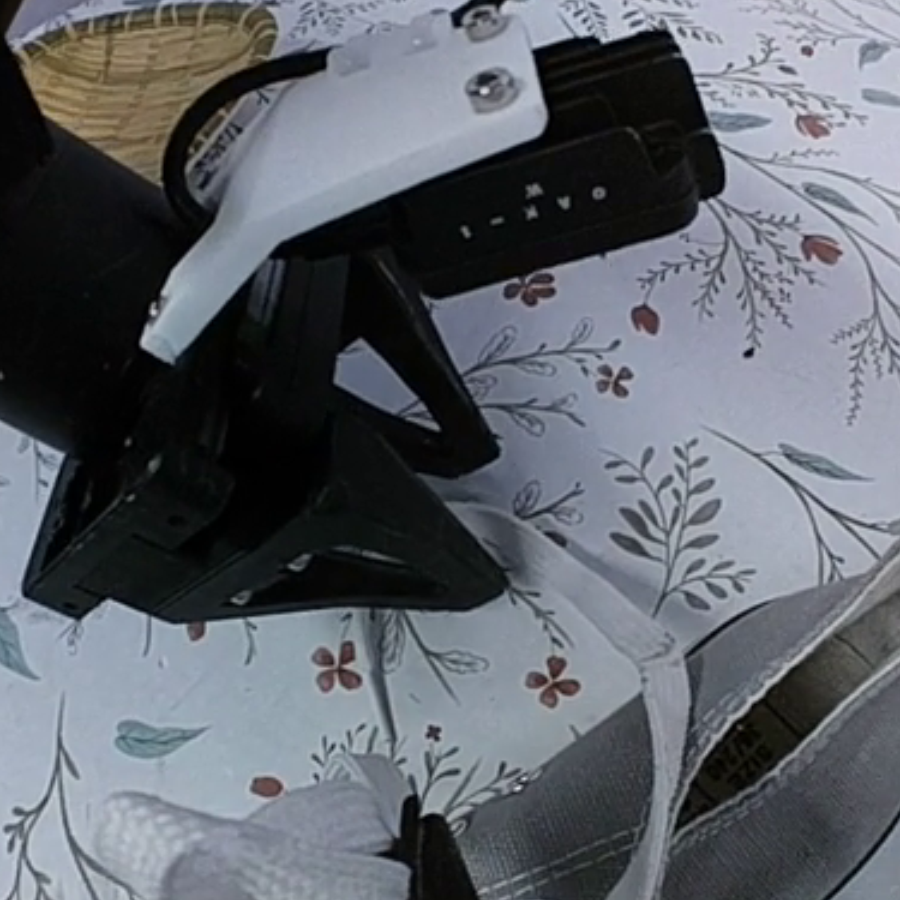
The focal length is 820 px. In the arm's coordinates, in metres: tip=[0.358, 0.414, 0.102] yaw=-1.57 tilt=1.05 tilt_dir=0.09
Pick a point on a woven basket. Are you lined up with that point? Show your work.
Woven basket: at (118, 75)
Spot straight below the gripper: (459, 882)
Offset right in the picture ≈ -0.141 m
Offset up in the picture ≈ 0.344 m
Picture right, in the arm's axes = (cos(yaw), sin(yaw)) = (cos(-1.57), sin(-1.57)) = (0.001, -1.000)
Picture up, in the arm's axes = (-sin(yaw), cos(yaw)) = (1.000, 0.001)
Move = offset right × picture right + offset up × picture up = -0.141 × (0.001, -1.000) + 0.344 × (1.000, 0.001) = (0.344, 0.141) m
Goal = tip + move = (0.358, 0.414) + (0.344, 0.141) = (0.702, 0.555) m
Distance to move = √(0.344² + 0.141²) = 0.372 m
Lined up (within 0.02 m)? 0.372 ≥ 0.02, so no
